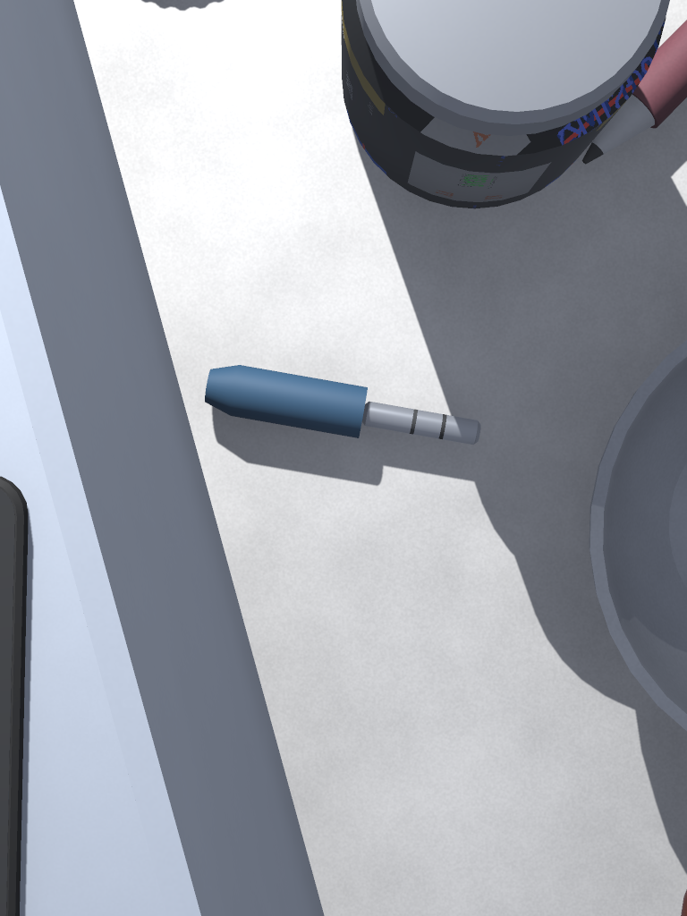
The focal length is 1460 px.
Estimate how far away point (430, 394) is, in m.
0.378
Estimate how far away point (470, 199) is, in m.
0.357
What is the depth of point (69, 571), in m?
0.376
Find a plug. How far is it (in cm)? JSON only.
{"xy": [323, 405], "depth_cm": 36.5}
